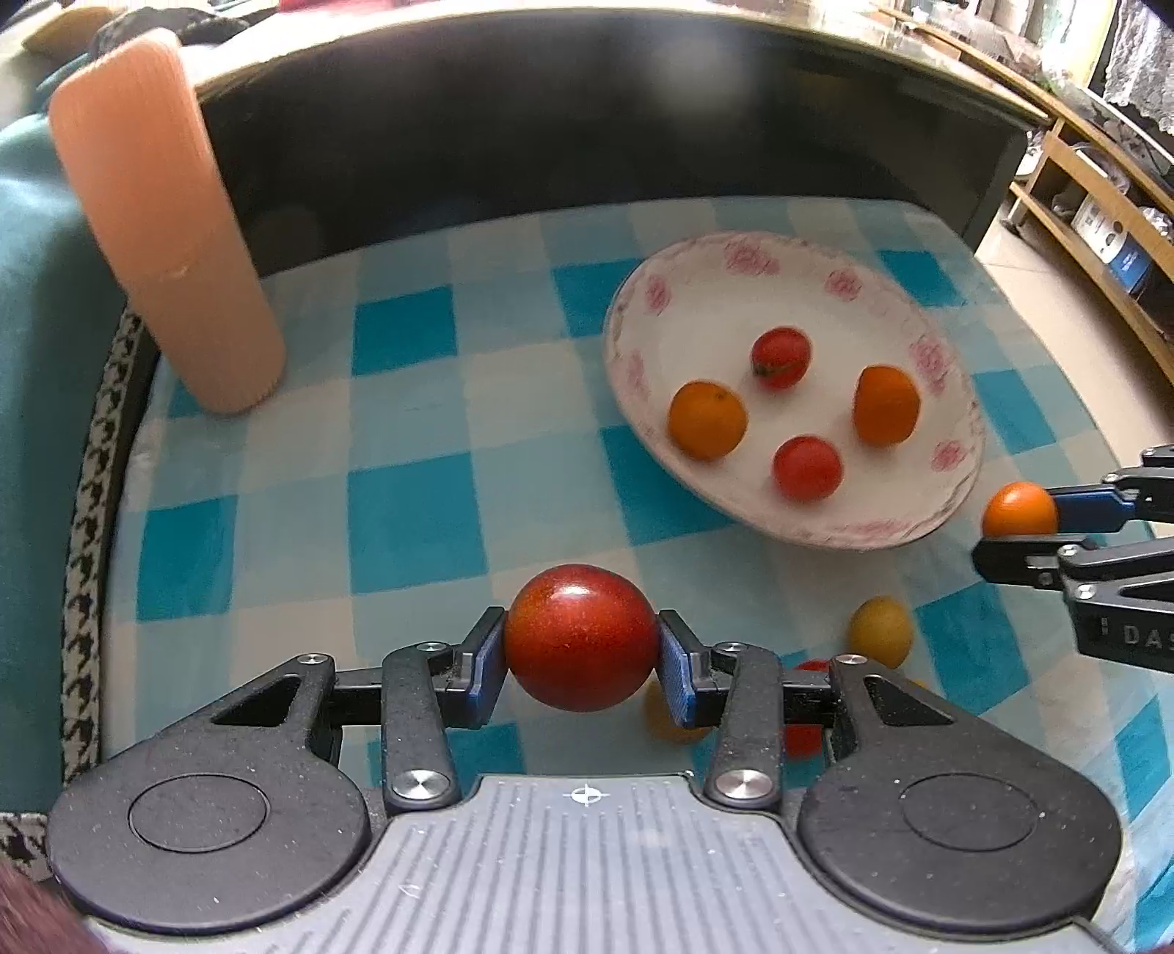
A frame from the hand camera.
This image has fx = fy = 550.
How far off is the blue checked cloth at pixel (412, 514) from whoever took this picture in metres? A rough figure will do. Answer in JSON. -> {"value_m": 0.22}
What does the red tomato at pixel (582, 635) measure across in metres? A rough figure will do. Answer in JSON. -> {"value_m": 0.04}
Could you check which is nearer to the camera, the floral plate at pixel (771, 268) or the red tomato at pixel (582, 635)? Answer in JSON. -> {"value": "red tomato"}
